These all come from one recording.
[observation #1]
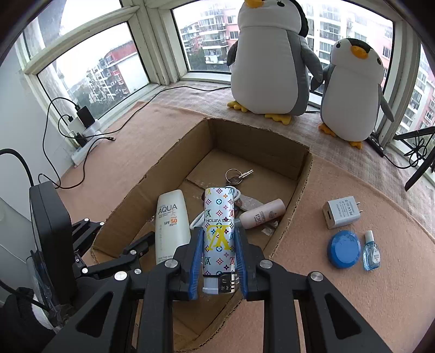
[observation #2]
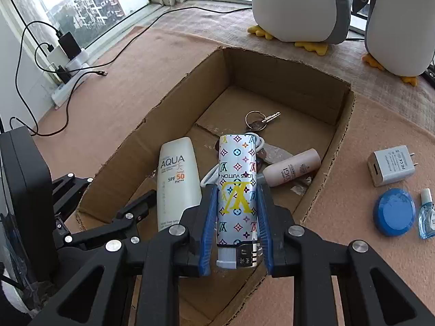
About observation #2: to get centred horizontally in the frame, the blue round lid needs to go left.
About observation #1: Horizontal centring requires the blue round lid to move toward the left.
